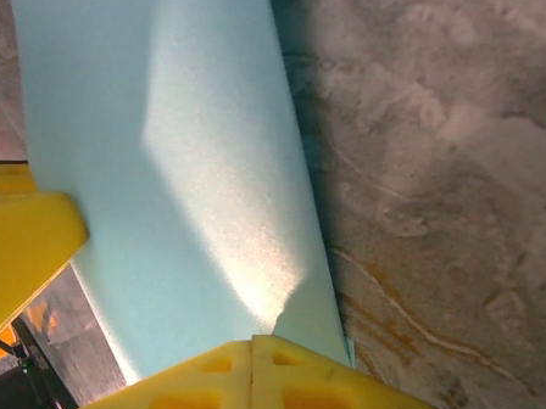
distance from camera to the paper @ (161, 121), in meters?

~0.085m

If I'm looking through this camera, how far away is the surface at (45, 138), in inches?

~4.8in

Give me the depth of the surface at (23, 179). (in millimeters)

~137mm

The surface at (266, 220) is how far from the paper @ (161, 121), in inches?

~1.1in

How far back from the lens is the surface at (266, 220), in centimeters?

~7.6cm

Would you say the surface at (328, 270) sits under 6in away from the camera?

yes

